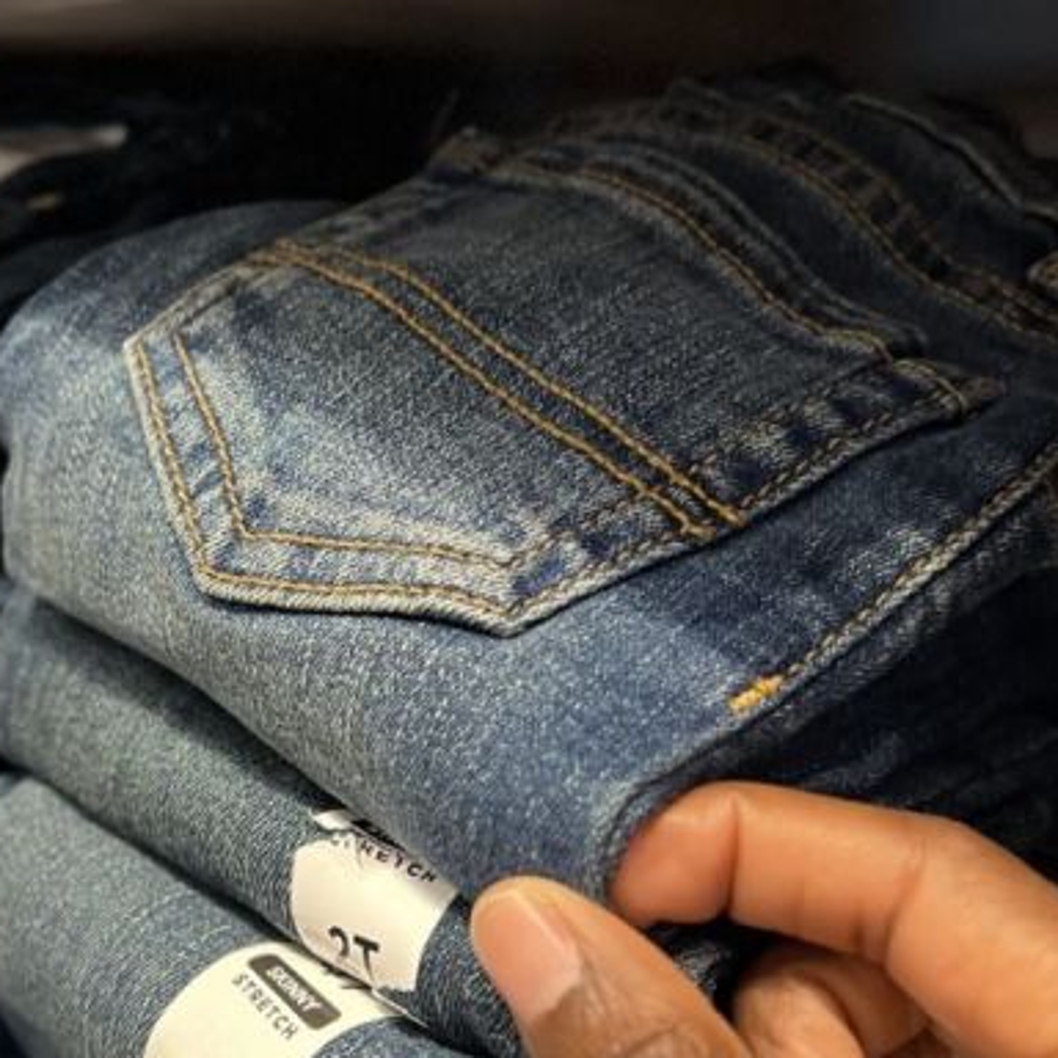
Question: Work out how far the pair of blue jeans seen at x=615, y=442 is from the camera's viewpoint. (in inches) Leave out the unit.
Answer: 12.0

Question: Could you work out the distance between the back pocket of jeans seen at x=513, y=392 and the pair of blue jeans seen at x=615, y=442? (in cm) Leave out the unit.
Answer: 1.9

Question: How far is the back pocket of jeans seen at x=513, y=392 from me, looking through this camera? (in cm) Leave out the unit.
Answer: 31.6

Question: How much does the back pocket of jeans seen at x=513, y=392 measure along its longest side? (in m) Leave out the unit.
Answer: 0.116

